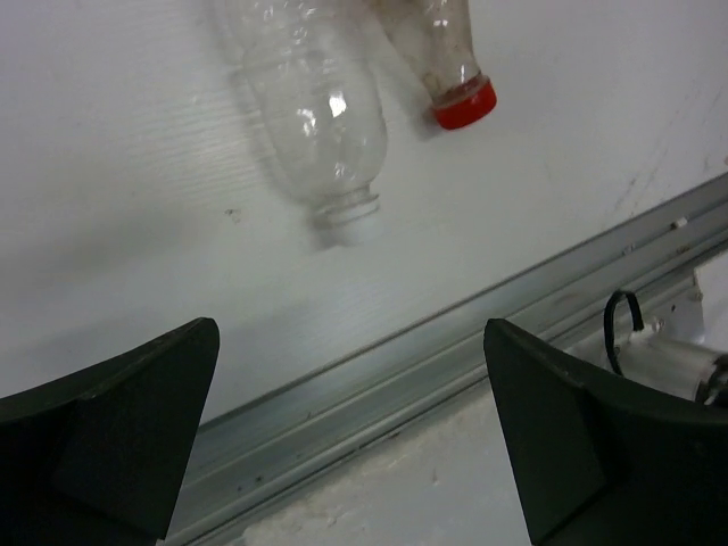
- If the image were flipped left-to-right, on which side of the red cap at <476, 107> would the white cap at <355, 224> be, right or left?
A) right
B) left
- A
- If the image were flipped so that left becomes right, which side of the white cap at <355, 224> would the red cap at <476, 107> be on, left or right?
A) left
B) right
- A
